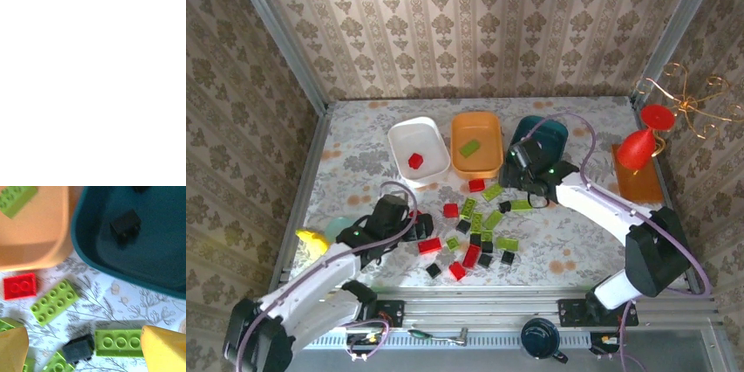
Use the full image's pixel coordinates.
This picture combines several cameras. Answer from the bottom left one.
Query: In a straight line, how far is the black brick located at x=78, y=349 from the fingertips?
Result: Approximately 100 mm.
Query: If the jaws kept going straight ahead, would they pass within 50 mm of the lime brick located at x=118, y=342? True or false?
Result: False
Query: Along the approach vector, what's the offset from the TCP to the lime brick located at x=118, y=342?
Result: The lime brick located at x=118, y=342 is 69 mm ahead.
